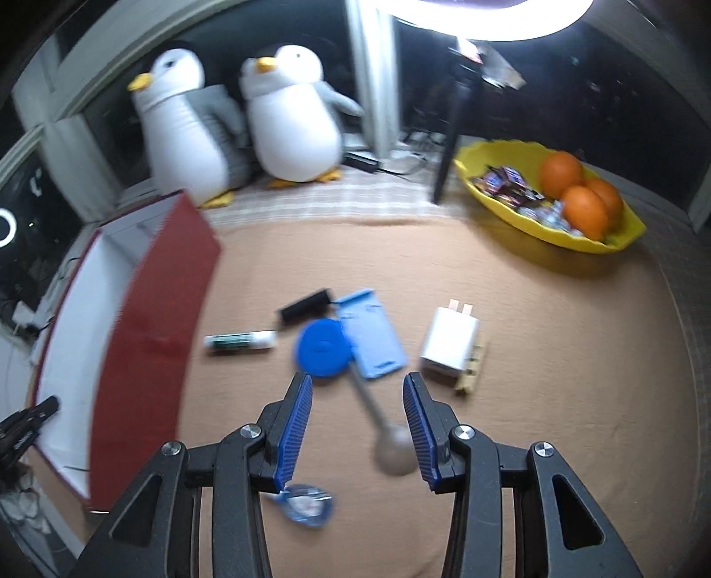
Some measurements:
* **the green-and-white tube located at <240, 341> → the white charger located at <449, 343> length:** 7.0 inches
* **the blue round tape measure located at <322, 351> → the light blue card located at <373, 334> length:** 1.8 inches
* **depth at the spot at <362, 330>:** 9.3 inches
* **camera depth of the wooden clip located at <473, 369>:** 7.8 inches
